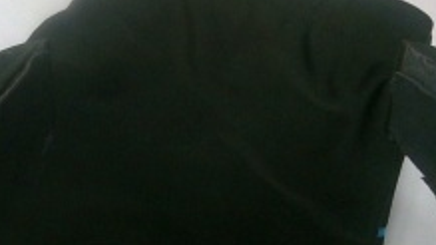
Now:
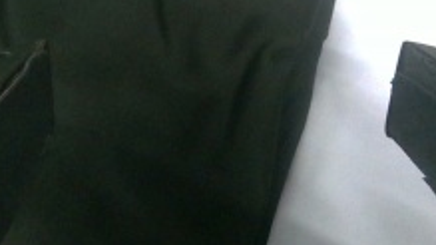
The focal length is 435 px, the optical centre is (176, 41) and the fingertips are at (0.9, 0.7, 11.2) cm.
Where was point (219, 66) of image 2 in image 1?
[352, 96]
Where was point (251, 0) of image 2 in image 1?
[375, 52]
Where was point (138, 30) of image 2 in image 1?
[291, 70]
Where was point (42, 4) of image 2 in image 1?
[222, 48]
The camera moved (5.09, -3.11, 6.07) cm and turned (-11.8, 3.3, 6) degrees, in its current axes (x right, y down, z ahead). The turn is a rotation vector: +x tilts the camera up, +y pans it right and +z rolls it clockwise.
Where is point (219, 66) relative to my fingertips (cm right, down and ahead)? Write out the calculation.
In image 1: (352, 96)
Lens distortion: small
Without the rotation = (352, 96) rotated by (11.8, -3.3, -6) degrees = (323, -11)
Parallax in x = 323 − 219 = 104 px
Pixels from centre = 323 − 176 = 147 px
Depth = (focal length × move right − pixels from centre × move ahead) ÷ parallax = (435 × 5.09 − 147 × 6.07) ÷ 104 = (2214.15 − 892.29) ÷ 104 = 1321.86 ÷ 104 = 12.7 cm
Right of the camera = (x − centre x) × depth ÷ focal length = (219 − 176) × 12.7 ÷ 435 = 1.3 cm
Down from the camera = (y − centre y) × depth ÷ focal length = (66 − 41) × 12.7 ÷ 435 = 0.7 cm
Offset = (right, down, depth) − fingertips = (1.3, 0.7, 12.7) − (0.9, 0.7, 11.2) = (0.4, 0.0, 1.5) cm
Is that point where the fingertips would close? maybe
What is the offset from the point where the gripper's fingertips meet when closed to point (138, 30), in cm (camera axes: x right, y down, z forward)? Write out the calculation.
In image 1: (291, 70)
Lens distortion: small
Without the rotation = (291, 70) rotated by (11.8, -3.3, -6) degrees = (263, -31)
Parallax in x = 263 − 138 = 125 px
Pixels from centre = 263 − 176 = 87 px
Depth = (focal length × move right − pixels from centre × move ahead) ÷ parallax = (435 × 5.09 − 87 × 6.07) ÷ 125 = (2214.15 − 528.09) ÷ 125 = 1686.06 ÷ 125 = 13.5 cm
Right of the camera = (x − centre x) × depth ÷ focal length = (138 − 176) × 13.5 ÷ 435 = -1.2 cm
Down from the camera = (y − centre y) × depth ÷ focal length = (30 − 41) × 13.5 ÷ 435 = -0.3 cm
Offset = (right, down, depth) − fingertips = (-1.2, -0.3, 13.5) − (0.9, 0.7, 11.2) = (-2.1, -1.0, 2.3) cm
Is that point where the fingertips would close? no
